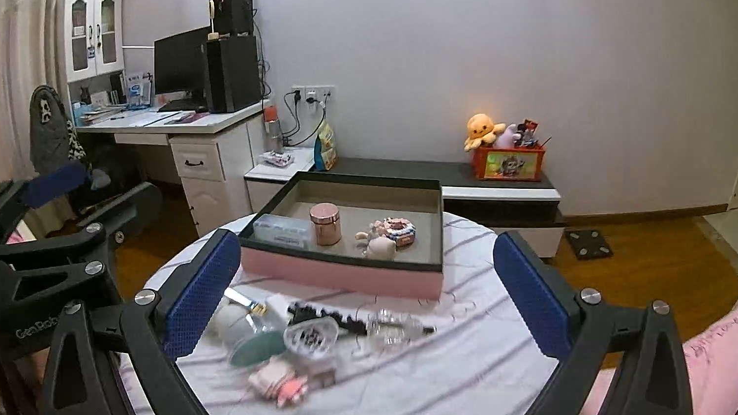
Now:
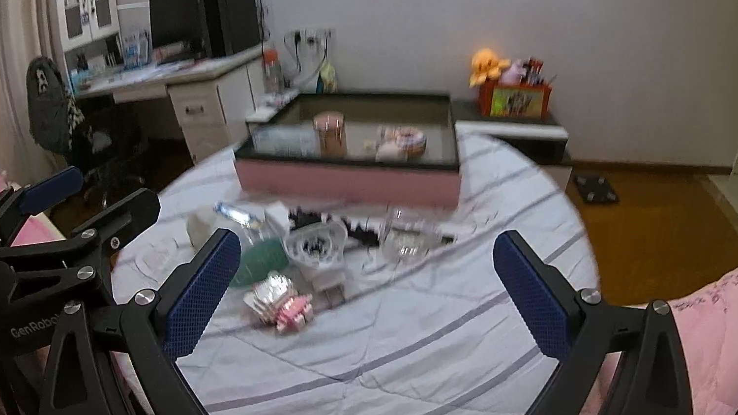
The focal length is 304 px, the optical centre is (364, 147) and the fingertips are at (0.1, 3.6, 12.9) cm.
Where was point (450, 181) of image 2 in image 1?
[433, 278]
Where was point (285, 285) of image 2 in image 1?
[285, 367]
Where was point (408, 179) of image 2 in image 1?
[395, 276]
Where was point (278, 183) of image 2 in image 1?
[277, 270]
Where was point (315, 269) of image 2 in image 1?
[310, 358]
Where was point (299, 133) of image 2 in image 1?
[297, 223]
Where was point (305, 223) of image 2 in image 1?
[302, 319]
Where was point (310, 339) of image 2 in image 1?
[306, 413]
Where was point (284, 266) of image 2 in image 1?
[284, 350]
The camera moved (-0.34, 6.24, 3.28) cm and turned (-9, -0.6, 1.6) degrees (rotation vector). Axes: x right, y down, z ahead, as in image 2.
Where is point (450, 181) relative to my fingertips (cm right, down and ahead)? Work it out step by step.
Match in image 1: (433, 278)
Lens distortion: too large to triangulate
Estimated depth ≈ 30.7 cm
Right of the camera ≈ 9.0 cm
Down from the camera ≈ 3.5 cm
Offset = (right, down, depth) − fingertips = (9.0, 3.5, 30.7) − (0.1, 3.6, 12.9) = (8.9, -0.1, 17.8) cm
Between the fingers? no
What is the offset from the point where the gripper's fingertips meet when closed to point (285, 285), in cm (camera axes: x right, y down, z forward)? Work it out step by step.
Match in image 1: (285, 367)
Lens distortion: too large to triangulate
Estimated depth ≈ 21.8 cm
Right of the camera ≈ -6.2 cm
Down from the camera ≈ 11.0 cm
Offset = (right, down, depth) − fingertips = (-6.2, 11.0, 21.8) − (0.1, 3.6, 12.9) = (-6.3, 7.4, 8.9) cm
Between the fingers? no
